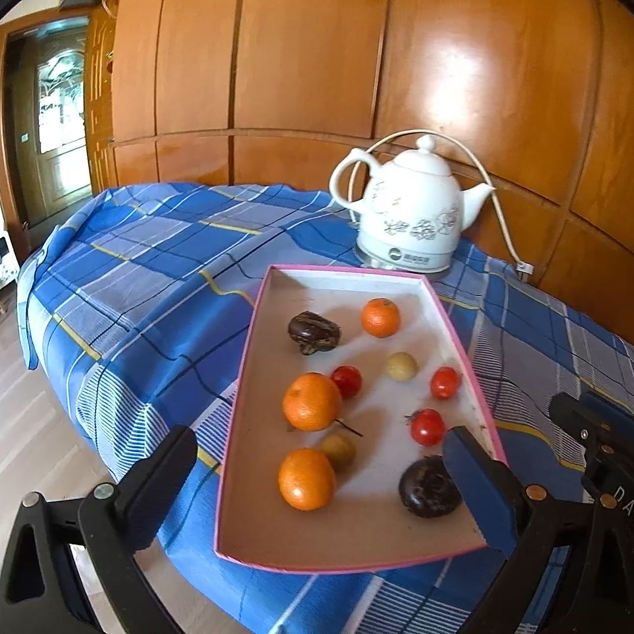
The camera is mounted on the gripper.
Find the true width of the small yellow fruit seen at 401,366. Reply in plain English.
1.1 inches or so.
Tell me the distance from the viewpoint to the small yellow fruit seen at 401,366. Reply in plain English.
Roughly 9.7 inches.
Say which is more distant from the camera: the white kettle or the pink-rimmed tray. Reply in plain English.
I'd go with the white kettle.
